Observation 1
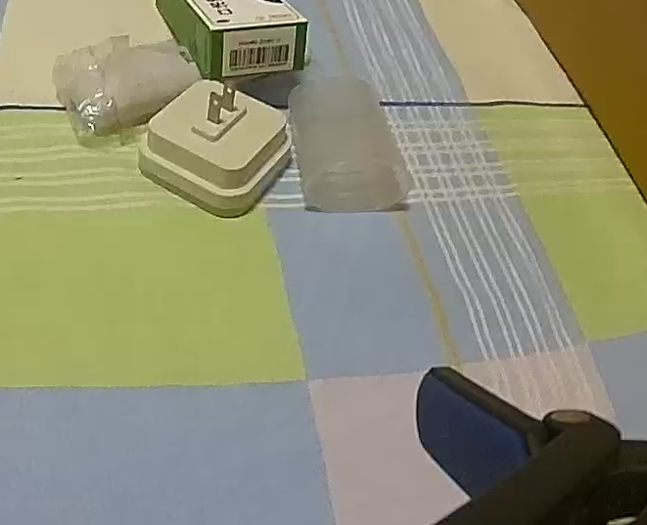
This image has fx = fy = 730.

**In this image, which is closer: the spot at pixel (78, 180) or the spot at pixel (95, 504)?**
The spot at pixel (95, 504)

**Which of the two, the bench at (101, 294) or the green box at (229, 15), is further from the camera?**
The green box

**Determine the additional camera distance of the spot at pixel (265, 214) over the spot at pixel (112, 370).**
2.7 inches

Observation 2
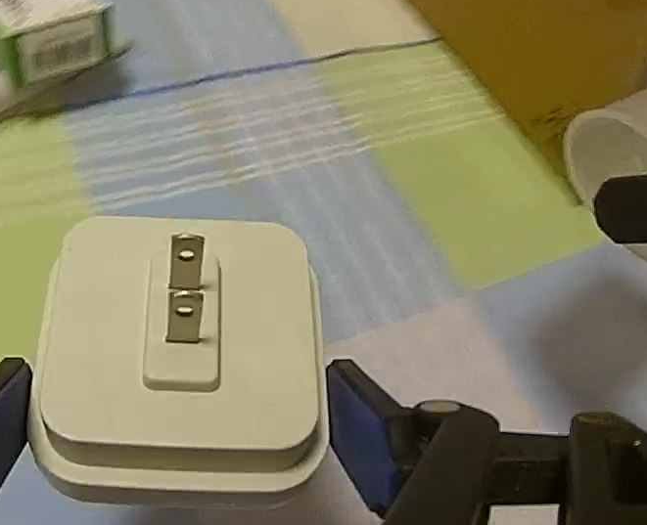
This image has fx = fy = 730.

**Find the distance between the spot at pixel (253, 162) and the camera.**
13.9 inches

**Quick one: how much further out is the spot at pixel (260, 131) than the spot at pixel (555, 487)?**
10.7 inches

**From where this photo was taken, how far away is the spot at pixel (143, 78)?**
14.9 inches

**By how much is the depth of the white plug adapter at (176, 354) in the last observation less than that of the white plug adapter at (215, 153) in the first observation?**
8.0 inches

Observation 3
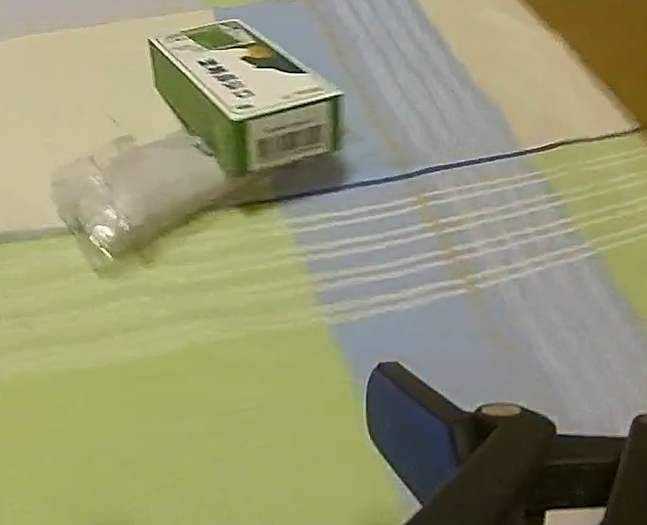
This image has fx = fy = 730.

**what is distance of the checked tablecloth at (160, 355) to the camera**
11.2 inches

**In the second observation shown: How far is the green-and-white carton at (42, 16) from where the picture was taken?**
12.6 inches

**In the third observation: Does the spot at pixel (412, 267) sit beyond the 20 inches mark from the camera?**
Nope

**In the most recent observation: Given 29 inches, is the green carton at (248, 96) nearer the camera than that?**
Yep

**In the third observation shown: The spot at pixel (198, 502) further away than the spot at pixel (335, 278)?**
Nope

